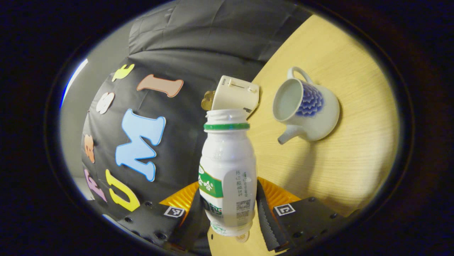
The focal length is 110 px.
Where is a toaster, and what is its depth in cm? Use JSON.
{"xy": [236, 94], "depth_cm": 36.1}
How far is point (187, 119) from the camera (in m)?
0.529
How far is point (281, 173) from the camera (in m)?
0.195
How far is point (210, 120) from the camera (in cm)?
9.4
